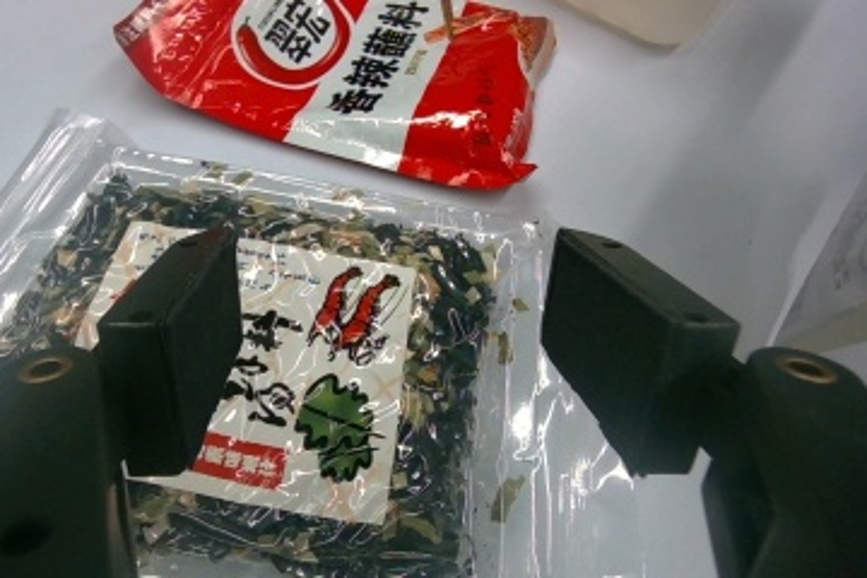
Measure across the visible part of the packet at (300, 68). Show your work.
Real size ~ 20.4 cm
Endpoints: (119, 39), (530, 105)
Size in the image = sqrt((530 - 119)**2 + (105 - 39)**2) = 416 px
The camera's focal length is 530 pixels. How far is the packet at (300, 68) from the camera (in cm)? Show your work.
Distance = focal length * real size / size in the image = 530 * 20.4 / 416 = 26.0 cm
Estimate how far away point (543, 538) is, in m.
0.174
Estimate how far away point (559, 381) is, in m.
0.202
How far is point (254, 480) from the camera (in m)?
0.167
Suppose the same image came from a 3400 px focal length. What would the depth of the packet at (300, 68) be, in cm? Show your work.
Distance = focal length * real size / size in the image = 3400 * 20.4 / 416 = 166.7 cm
